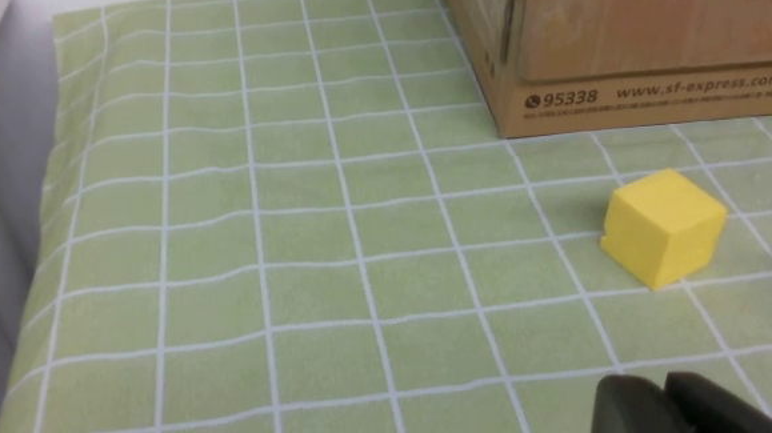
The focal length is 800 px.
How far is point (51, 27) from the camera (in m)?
0.63
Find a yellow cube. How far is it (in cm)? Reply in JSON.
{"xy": [663, 223], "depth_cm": 36.4}
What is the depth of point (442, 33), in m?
0.56
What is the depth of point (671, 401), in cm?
10.1
